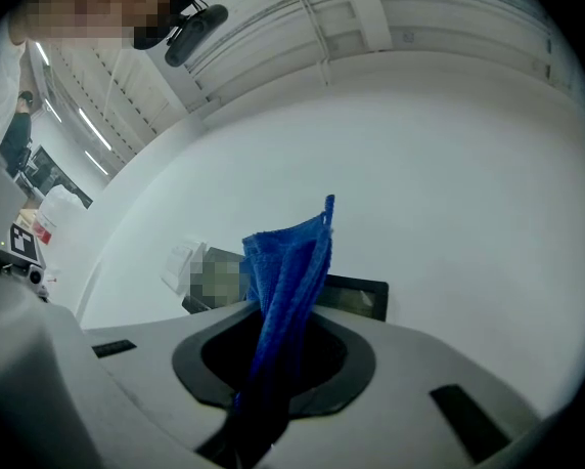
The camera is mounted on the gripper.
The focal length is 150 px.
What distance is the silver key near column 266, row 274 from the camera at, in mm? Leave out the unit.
no silver key in this image
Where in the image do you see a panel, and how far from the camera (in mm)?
column 356, row 297, 104mm
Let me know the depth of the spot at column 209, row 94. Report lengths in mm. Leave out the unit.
1162
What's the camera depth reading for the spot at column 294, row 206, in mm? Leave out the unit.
190
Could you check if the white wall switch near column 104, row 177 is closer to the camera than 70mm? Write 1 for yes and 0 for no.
not found
